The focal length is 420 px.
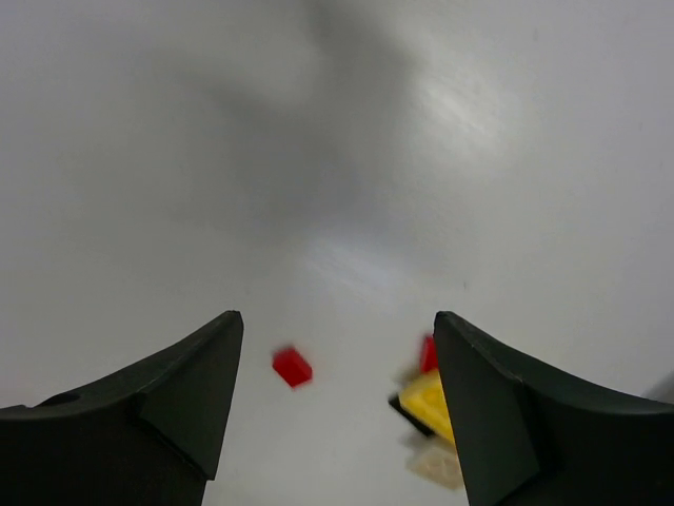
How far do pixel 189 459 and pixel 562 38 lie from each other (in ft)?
0.70

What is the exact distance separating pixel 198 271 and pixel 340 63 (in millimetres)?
138

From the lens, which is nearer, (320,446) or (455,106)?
(455,106)

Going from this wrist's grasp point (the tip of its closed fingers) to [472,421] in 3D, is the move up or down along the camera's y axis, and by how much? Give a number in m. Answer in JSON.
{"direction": "down", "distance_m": 0.020}

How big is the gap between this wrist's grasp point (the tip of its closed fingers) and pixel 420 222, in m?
0.10

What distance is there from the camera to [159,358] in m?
0.10

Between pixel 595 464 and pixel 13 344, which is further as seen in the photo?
pixel 13 344

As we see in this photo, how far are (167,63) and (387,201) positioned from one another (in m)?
0.12

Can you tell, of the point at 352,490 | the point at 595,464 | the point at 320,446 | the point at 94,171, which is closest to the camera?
the point at 595,464

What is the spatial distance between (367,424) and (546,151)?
22.1cm

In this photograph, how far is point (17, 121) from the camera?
0.651 feet

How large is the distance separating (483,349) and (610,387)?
9.98 inches

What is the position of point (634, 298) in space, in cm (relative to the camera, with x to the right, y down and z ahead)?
(17.9, 2.5, 25.3)

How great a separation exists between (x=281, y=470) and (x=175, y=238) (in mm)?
216

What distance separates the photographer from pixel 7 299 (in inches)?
9.82

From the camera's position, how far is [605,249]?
23.5 cm

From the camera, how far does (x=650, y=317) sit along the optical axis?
260 millimetres

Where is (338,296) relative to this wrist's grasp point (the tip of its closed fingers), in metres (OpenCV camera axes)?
(-0.001, 0.002, 0.102)

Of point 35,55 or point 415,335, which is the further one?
point 415,335

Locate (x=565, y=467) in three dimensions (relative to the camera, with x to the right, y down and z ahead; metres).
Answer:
(0.034, 0.032, 0.062)

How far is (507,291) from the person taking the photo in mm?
249

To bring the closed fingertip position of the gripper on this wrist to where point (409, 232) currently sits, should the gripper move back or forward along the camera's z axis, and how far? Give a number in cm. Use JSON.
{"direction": "forward", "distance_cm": 8.1}

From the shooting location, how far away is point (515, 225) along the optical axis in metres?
0.23

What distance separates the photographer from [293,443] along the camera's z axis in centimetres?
31.8

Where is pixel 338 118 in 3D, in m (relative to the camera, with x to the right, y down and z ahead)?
(-0.003, -0.067, 0.199)

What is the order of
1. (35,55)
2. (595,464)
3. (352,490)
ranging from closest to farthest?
(595,464) → (35,55) → (352,490)

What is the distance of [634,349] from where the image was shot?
0.27m
